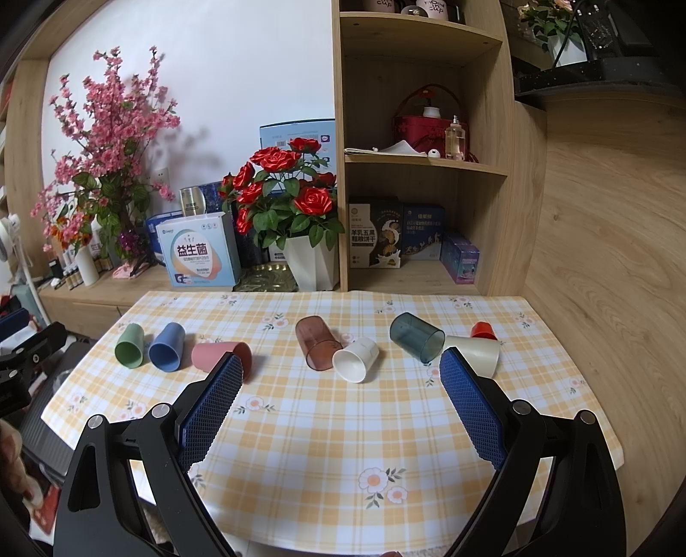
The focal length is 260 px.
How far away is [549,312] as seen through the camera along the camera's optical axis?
52.5cm

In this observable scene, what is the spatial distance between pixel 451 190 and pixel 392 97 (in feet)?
1.307

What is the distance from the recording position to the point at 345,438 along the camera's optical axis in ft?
1.116

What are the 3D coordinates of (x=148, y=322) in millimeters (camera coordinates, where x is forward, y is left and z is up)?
(593, 527, -103)

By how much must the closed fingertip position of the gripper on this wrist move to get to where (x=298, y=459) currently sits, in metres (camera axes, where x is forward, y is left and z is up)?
(0.180, 0.057, -0.205)

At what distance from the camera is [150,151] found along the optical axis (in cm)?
85.9

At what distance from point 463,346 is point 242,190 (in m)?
0.580

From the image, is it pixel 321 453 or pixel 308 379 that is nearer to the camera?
pixel 321 453

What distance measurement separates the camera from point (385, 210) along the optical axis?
0.795 metres

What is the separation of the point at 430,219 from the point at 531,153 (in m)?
0.437

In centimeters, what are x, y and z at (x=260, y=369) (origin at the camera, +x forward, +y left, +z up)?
(46.5, 14.6, -15.9)

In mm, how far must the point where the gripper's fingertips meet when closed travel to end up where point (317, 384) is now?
337

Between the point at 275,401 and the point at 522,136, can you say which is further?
the point at 522,136

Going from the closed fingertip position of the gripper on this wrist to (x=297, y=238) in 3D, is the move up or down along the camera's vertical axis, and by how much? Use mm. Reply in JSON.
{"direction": "up", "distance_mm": 150}

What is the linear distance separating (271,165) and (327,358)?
0.396 m

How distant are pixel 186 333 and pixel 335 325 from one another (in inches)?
14.23

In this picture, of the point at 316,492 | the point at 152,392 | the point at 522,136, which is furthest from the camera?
the point at 522,136

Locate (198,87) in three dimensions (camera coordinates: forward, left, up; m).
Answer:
(0.729, 0.562, 0.792)

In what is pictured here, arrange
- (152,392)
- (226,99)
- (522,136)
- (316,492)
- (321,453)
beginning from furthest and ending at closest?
(226,99), (522,136), (152,392), (321,453), (316,492)

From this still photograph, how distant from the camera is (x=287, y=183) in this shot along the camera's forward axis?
1.700ft

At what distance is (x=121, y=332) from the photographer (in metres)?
0.545

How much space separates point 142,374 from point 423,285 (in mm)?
784

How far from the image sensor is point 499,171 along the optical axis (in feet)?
1.704

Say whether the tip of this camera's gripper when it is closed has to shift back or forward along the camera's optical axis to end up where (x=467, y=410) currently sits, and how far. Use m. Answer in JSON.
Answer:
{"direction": "back", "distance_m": 0.046}

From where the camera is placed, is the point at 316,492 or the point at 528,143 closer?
the point at 316,492

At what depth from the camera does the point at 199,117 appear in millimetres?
795

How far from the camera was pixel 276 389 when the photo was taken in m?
0.425
